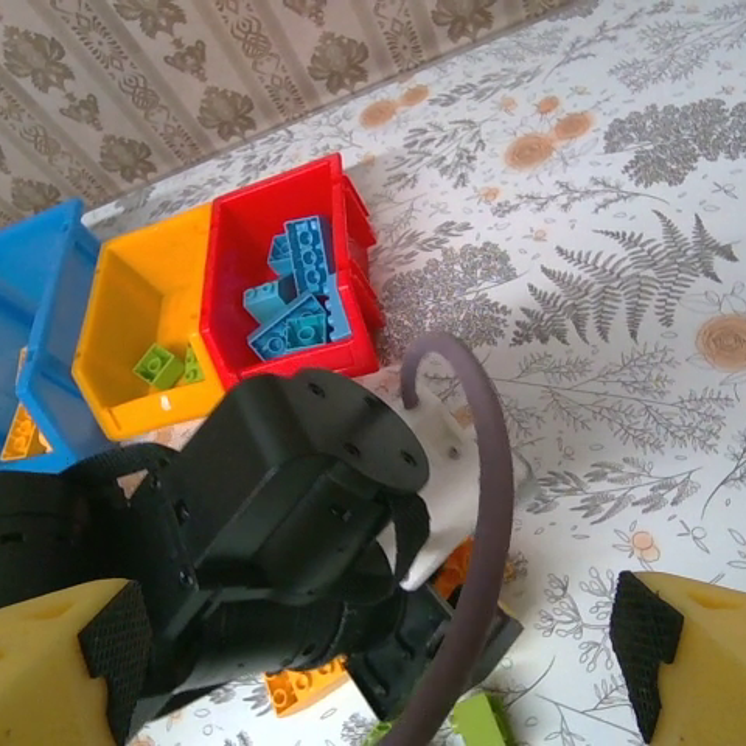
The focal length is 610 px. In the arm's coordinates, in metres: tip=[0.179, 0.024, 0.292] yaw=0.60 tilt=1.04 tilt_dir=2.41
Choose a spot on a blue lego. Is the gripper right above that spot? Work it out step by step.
Blue lego: at (310, 232)
Going straight down, the gripper lands at: (581, 702)
Error right in the image ≈ -0.142 m
Error up in the image ≈ 0.340 m
Image right, in the arm's axes = (cos(yaw), sin(yaw)) = (cos(0.60), sin(0.60)) = (0.825, 0.565)
Image up, in the arm's axes = (-sin(yaw), cos(yaw)) = (-0.565, 0.825)
Move = error right × image right + error up × image up = -0.142 × (0.825, 0.565) + 0.340 × (-0.565, 0.825) = (-0.309, 0.200) m
New position = tip + move = (0.179, 0.024) + (-0.309, 0.200) = (-0.130, 0.224) m
Length of the move = √((-0.309)² + 0.200²) = 0.368 m
Lined up (within 0.02 m)? 0.368 ≥ 0.02, so no
